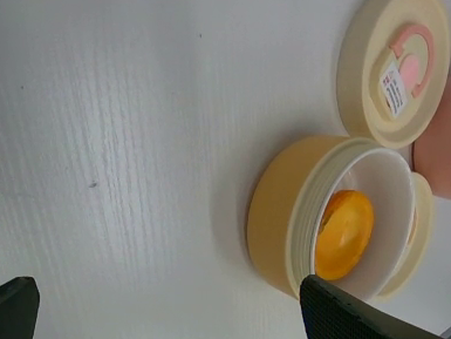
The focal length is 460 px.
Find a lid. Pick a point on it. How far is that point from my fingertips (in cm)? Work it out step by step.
Where the fingertips would meet: at (164, 288), depth ≈ 14.9 cm
Lid: at (419, 237), depth ≈ 41.6 cm
Forward = object depth - fingertip depth = 41.6 - 14.9 = 26.7 cm
Right of the fingertips ≈ 23.5 cm
Down from the fingertips ≈ -1.2 cm
Distance = √(forward² + right² + down²) = √(26.7² + 23.5² + (-1.2)²) = 35.6 cm
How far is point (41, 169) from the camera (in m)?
0.22
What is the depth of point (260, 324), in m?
0.34
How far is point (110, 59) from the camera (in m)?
0.22
